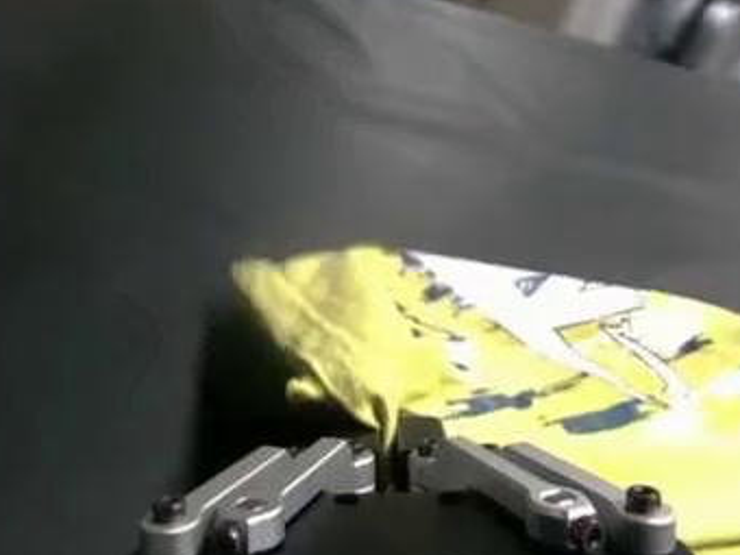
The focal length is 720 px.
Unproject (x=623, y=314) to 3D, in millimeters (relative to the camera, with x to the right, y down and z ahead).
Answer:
(115, 17, 328)

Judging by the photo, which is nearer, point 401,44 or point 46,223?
point 46,223

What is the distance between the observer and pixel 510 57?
54.0 cm

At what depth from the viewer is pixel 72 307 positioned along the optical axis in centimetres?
27.0

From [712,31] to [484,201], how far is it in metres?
2.73

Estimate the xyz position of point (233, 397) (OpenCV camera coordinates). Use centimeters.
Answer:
(-5.0, 4.4, 26.3)

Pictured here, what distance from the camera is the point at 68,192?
313 mm

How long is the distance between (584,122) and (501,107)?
6.3 cm

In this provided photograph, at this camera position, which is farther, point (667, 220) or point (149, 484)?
point (667, 220)

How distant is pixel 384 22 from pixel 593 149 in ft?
0.59

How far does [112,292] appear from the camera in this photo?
0.28m

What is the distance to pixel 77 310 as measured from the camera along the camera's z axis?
27.1 cm

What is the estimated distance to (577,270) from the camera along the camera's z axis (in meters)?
0.38

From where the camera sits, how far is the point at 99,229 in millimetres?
303

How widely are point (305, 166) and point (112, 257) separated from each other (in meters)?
0.12

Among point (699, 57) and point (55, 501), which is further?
point (699, 57)

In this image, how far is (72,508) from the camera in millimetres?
218
